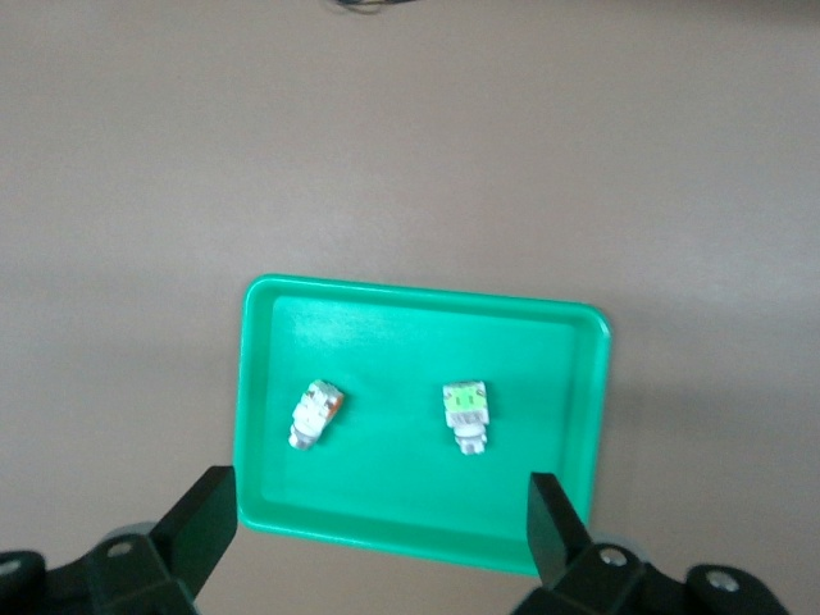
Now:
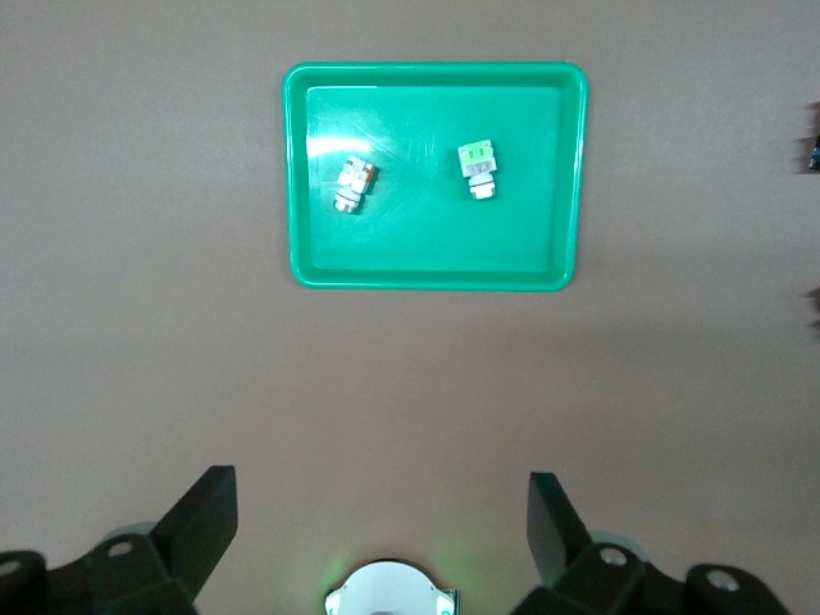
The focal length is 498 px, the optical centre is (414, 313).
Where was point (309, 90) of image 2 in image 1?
[277, 299]
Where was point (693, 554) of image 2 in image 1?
out of view
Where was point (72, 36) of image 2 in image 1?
[35, 219]
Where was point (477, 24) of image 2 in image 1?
[479, 247]
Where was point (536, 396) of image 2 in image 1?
out of view
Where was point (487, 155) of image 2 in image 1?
[478, 404]
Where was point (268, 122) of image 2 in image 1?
[227, 329]
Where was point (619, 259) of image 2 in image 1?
[643, 541]
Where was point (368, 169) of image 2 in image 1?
[331, 404]
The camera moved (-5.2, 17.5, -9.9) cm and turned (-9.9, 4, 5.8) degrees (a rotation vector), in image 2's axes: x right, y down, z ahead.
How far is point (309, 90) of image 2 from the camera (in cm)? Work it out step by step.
In image 1: (277, 299)
Lens distortion: small
Without the rotation = (277, 299) rotated by (9.9, -4, -5.8) degrees = (231, 227)
Parallax in y = 227 - 90 = 137 px
Pixels from centre = 227 - 313 = -86 px
Depth = (focal length × move down - pixels from centre × move ahead) / parallax = (498 × 17.5 - (-86) × (-9.9)) / 137 = (8715 - 851.4) / 137 = 7863.6 / 137 = 57.4 cm
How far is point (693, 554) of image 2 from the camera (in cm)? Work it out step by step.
In image 1: out of view, so can't triangulate
Depth by eye ≈ 69.9 cm
